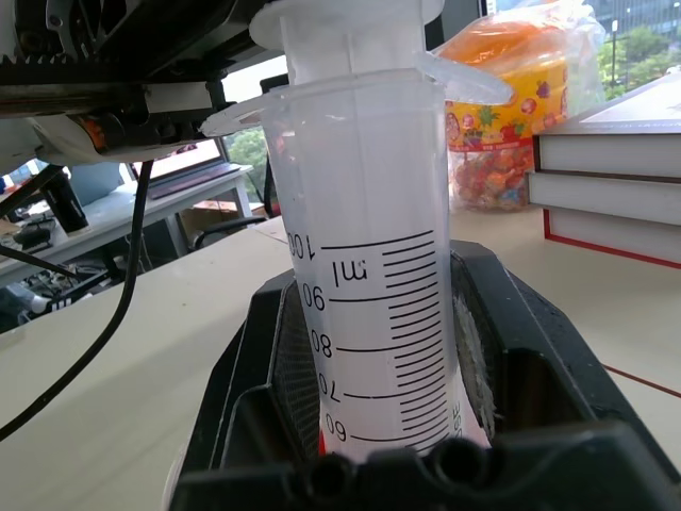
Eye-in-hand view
Operator: What's the range from the camera to the syringe at 368,266? Reply in plain English.
Robot: Estimated at 75 mm.
Operator: Depth reading at pixel 465,257? Reply in plain English.
Robot: 81 mm, roughly.
Operator: Pick the nearer of pixel 466,214 and pixel 190,32. Reply in plain English.
Robot: It looks like pixel 190,32 is nearer.
Operator: how far apart pixel 81,31 and the syringe at 368,266
Reply in plain English.
Robot: Around 91 mm.
Operator: What distance is pixel 436,310 from the camera at? Reply in plain English.
Robot: It's roughly 82 mm from the lens.
Operator: Who's closer to the camera, pixel 516,214 or pixel 482,80? Reply in plain English.
Robot: Pixel 482,80 sits closer.
Operator: Depth to pixel 81,31, please. Reply in plain English.
Robot: Roughly 100 mm from the viewpoint.
